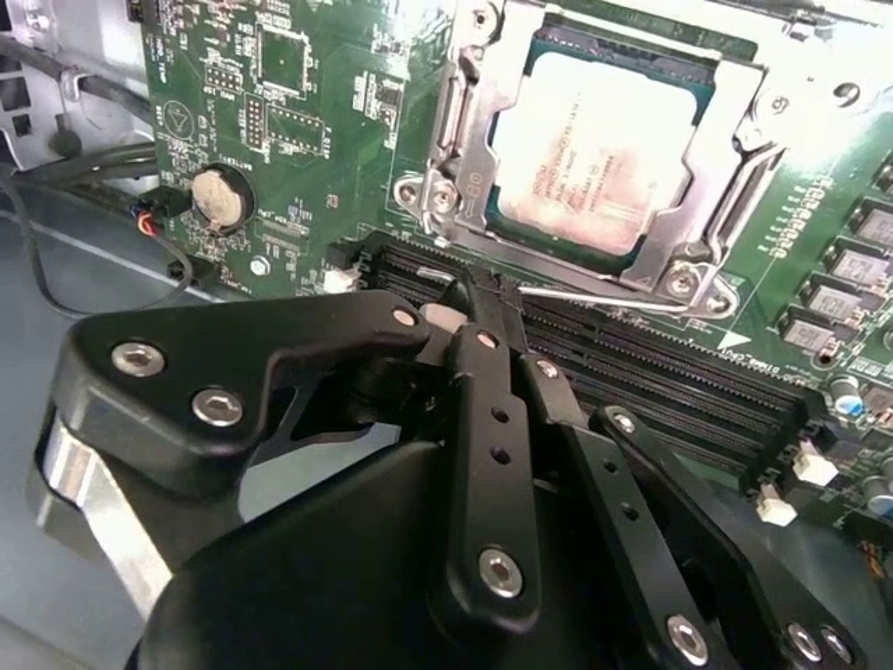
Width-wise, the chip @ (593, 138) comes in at 4.9 centimetres.
